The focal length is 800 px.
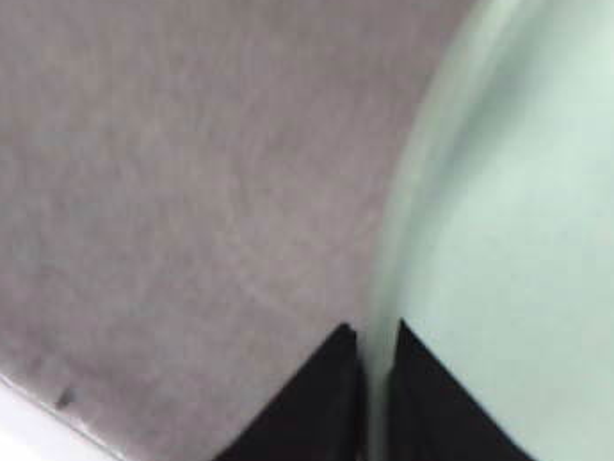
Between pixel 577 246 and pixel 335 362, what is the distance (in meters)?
0.07

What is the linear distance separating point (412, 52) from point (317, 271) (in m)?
0.10

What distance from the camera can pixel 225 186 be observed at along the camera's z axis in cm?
32.7

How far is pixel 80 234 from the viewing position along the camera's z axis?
1.071 feet

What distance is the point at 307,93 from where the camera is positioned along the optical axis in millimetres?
331

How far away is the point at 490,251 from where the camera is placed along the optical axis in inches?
5.52

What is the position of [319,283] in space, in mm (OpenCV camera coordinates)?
(5, 22, 332)

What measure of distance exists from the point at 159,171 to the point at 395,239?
22.9cm

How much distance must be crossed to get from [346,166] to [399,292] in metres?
0.22

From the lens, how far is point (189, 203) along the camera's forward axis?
1.072 ft

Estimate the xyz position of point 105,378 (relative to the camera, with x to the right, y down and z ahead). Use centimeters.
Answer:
(-7.7, 5.7, 32.6)

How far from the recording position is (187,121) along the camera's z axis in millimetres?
327

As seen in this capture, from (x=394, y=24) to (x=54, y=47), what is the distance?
0.14 metres

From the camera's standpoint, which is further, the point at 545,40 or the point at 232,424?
the point at 232,424

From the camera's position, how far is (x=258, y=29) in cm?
33.0

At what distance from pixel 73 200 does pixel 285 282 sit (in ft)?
0.29

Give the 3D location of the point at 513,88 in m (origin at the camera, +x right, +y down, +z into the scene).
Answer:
(0.035, -0.024, 0.133)

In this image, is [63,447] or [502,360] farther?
[63,447]

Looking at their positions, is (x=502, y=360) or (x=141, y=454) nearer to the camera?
(x=502, y=360)

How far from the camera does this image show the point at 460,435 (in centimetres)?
8.3

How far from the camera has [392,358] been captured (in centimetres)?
10.8
